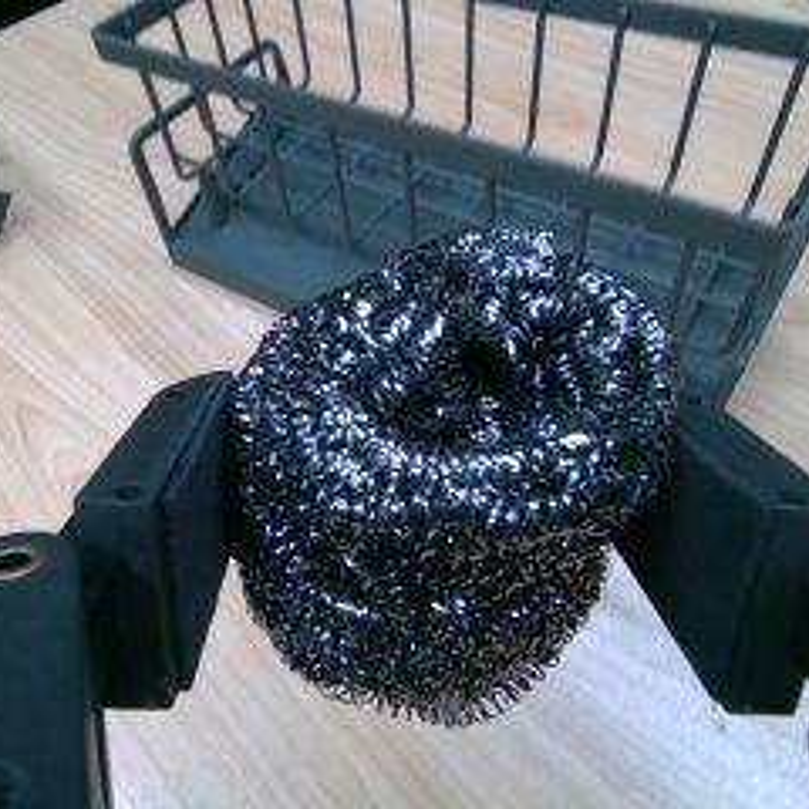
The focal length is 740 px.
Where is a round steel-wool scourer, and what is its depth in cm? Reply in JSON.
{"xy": [453, 396], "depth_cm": 8.8}
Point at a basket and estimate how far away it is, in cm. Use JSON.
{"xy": [632, 126], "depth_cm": 35.4}
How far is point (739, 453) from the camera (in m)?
0.080
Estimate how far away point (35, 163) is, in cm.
39.2
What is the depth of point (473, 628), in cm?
7.9
